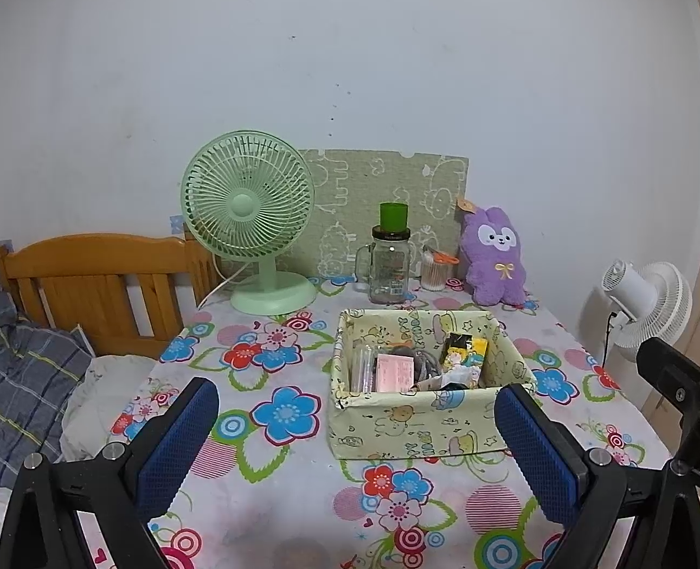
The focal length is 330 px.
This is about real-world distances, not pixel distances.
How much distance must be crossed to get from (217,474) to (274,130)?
2.054ft

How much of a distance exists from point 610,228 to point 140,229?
125.4cm

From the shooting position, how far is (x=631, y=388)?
0.992 m

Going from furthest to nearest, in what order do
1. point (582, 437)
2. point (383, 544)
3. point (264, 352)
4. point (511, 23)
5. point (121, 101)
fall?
1. point (121, 101)
2. point (511, 23)
3. point (264, 352)
4. point (582, 437)
5. point (383, 544)

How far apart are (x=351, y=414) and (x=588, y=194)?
0.823 m

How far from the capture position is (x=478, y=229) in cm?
65.5

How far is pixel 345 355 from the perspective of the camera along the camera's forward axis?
0.351 meters

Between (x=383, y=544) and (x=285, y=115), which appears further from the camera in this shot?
(x=285, y=115)

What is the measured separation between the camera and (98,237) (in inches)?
26.49

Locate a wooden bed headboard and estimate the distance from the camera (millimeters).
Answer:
(96, 281), 720 millimeters

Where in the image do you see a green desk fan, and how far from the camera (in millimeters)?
(249, 227), 488 millimeters

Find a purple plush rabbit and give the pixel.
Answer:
(495,256)

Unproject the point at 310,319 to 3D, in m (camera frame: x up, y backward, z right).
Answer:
(-0.062, -0.580, -0.068)

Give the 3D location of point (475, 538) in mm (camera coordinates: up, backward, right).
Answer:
(-224, -216, 109)

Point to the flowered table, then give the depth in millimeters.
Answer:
(297, 530), 232 millimeters

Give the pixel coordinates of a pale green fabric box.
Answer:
(427, 384)

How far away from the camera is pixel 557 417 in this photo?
0.338 metres

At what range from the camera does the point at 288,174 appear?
46.7 centimetres

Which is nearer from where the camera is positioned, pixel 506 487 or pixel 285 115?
pixel 506 487

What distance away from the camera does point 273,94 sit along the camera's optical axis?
0.604 m

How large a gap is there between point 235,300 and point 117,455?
1.911 feet

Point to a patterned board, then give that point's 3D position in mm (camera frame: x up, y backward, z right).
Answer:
(395, 194), at (194, -698, 97)

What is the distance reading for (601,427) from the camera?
1.011 feet
